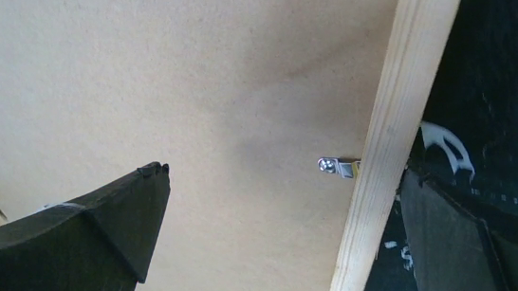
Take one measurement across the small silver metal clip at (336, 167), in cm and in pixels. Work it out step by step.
True size ≈ 1.7 cm
Edges: (319, 166), (359, 169)
Size in pixels = √((359 - 319)² + (169 - 166)²) = 40 px
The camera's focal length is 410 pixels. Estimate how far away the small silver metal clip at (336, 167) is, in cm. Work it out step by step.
Depth = focal length · true size / size in pixels = 410 · 1.7 / 40 = 17.4 cm
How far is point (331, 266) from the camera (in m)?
0.213
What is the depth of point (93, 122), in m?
0.228
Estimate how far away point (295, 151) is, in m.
0.177
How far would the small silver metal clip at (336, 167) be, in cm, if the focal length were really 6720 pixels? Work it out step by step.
Depth = focal length · true size / size in pixels = 6720 · 1.7 / 40 = 285.6 cm
